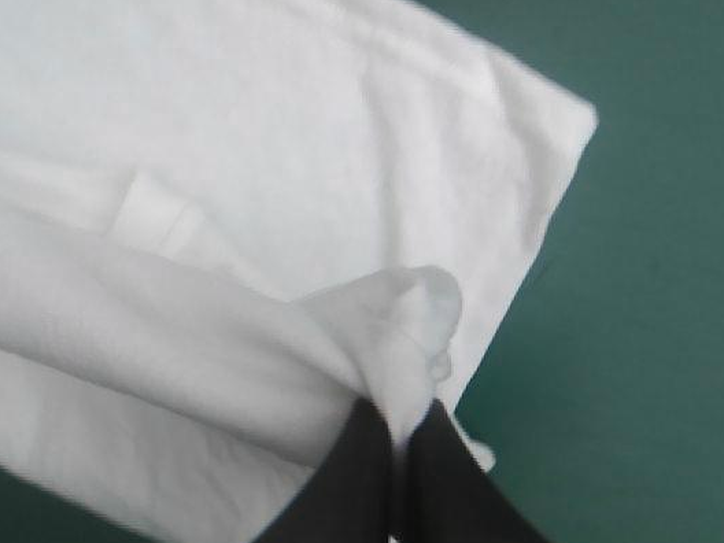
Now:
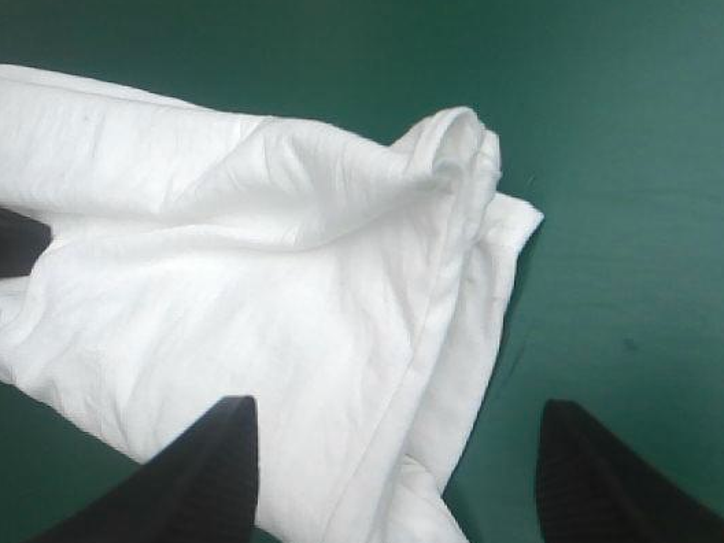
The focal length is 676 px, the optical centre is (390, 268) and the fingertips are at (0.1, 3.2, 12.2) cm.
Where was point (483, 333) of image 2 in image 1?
[521, 242]
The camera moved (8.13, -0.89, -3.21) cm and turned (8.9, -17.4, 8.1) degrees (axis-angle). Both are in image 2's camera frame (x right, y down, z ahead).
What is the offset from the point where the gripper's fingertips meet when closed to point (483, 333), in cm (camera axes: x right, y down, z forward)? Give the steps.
In image 1: (521, 242)
Lens distortion: small
Without the rotation = (521, 242) rotated by (-8.9, 17.4, -8.1) degrees = (758, 315)
Parallax in x = 758 − 483 = 275 px
Pixels from centre = 758 − 390 = 368 px
Depth = (focal length × move right − pixels from centre × move ahead) / parallax = (676 × 8.13 − 368 × (-3.21)) / 275 = (5495.88 − (-1181.28)) / 275 = 6677.16 / 275 = 24.3 cm
Right of the camera = (x − centre x) × depth / focal length = (483 − 390) × 24.3 / 676 = 3.3 cm
Down from the camera = (y − centre y) × depth / focal length = (333 − 268) × 24.3 / 676 = 2.3 cm
Offset = (right, down, depth) − fingertips = (3.3, 2.3, 24.3) − (0.1, 3.2, 12.2) = (3.2, -0.9, 12.1) cm
Would the fingertips close on that exact spot? no
